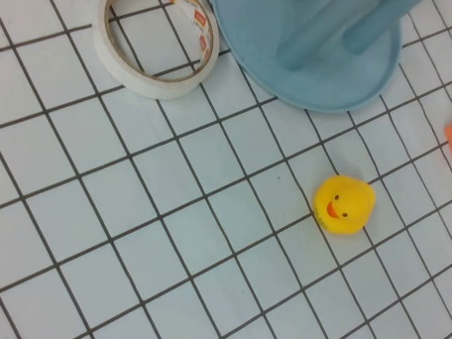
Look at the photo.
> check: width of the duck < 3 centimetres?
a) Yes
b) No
b)
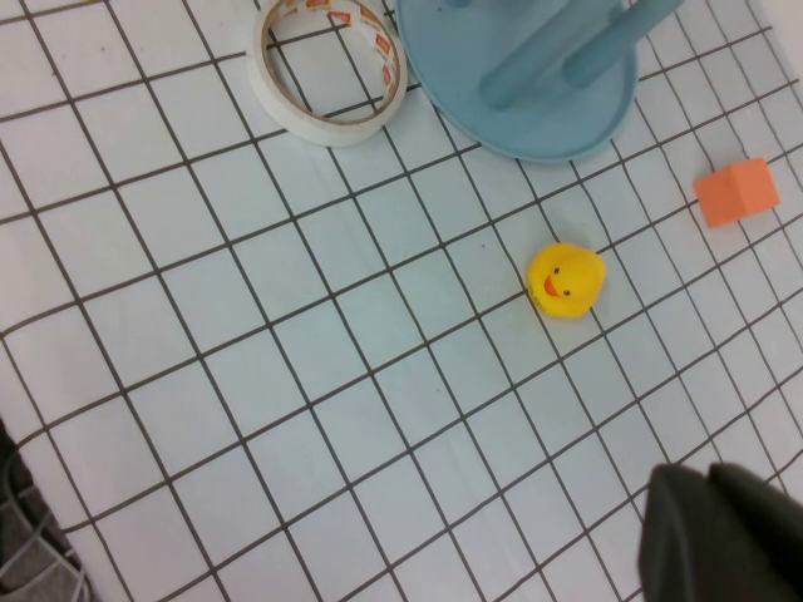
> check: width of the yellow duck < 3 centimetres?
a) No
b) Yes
a)
